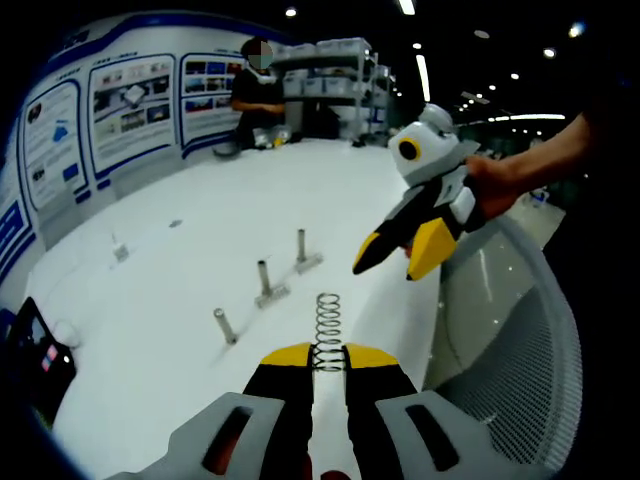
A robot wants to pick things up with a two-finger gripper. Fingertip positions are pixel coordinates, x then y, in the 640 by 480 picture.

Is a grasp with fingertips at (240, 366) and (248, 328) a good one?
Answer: No

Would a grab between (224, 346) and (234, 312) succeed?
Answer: Yes

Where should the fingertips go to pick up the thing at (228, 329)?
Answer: [[216, 341], [238, 316]]

